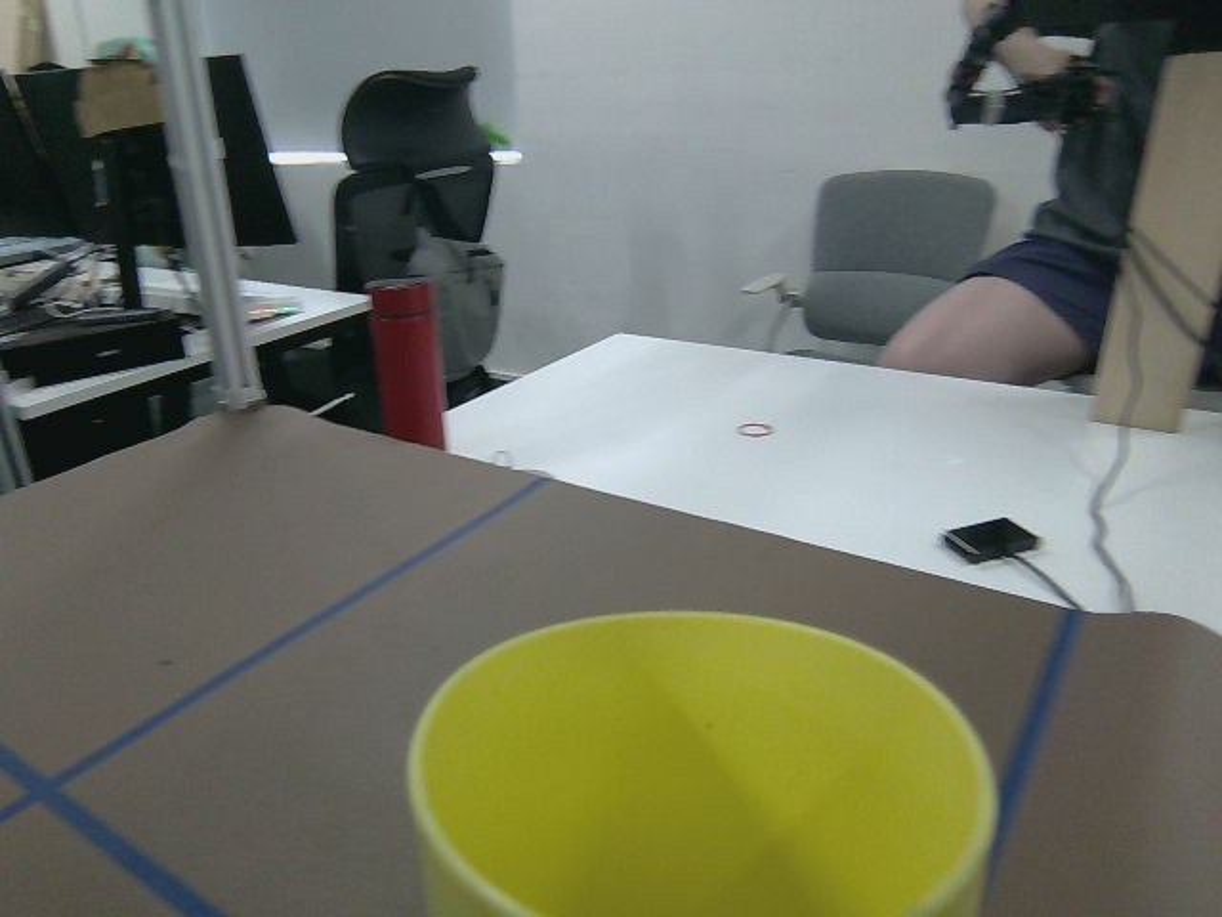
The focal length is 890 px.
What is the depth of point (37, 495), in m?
0.74
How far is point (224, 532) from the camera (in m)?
0.66
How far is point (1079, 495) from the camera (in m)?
0.80
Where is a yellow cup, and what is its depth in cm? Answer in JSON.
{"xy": [655, 763], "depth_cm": 14.3}
